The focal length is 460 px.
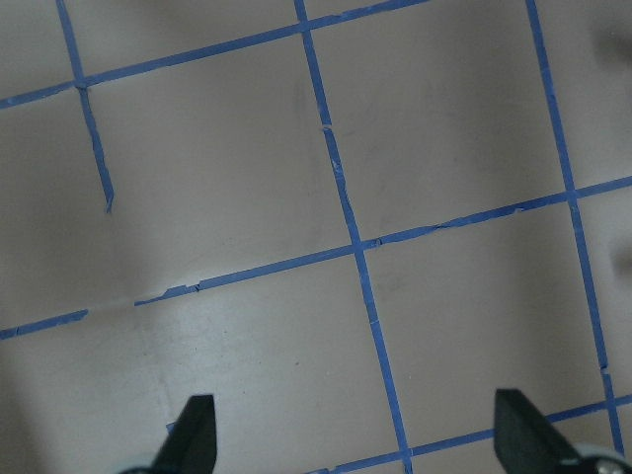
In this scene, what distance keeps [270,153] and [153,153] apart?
124 mm

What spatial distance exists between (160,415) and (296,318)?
0.19m

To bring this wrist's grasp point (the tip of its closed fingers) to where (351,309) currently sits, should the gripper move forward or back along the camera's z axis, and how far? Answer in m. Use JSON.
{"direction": "forward", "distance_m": 0.345}

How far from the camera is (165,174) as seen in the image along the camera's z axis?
19.39 inches

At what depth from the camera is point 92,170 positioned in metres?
0.49

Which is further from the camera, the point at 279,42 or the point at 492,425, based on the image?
the point at 492,425

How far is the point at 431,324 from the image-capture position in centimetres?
50.7

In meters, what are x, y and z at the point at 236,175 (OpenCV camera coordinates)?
(-0.088, -0.066, 0.493)

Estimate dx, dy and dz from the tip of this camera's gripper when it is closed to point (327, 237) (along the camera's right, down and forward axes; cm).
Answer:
(-0.2, -5.7, 33.9)

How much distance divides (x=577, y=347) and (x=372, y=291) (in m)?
0.24

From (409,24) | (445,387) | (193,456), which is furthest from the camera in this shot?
(445,387)

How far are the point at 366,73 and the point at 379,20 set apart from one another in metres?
0.06

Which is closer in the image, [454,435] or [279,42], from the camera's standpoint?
[279,42]

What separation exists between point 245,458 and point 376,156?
367mm

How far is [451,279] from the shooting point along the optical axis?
19.83 inches

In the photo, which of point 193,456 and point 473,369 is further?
point 473,369

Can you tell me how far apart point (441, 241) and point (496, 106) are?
15.5 centimetres

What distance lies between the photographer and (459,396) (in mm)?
514

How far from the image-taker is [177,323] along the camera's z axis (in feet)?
1.66

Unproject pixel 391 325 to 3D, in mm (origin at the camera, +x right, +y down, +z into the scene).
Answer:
(81, 97, 507)

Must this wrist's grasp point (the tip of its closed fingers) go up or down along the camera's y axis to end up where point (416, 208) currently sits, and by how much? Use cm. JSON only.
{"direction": "up", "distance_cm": 8.8}

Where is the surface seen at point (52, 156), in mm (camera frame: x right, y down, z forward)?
(-284, -86, 490)

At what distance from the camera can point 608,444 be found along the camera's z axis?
0.52 m

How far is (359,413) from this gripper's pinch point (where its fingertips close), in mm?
382

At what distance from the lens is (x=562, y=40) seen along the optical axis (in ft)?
1.59

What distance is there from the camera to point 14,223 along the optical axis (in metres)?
0.49

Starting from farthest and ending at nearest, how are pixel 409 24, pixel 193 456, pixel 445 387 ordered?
1. pixel 445 387
2. pixel 409 24
3. pixel 193 456
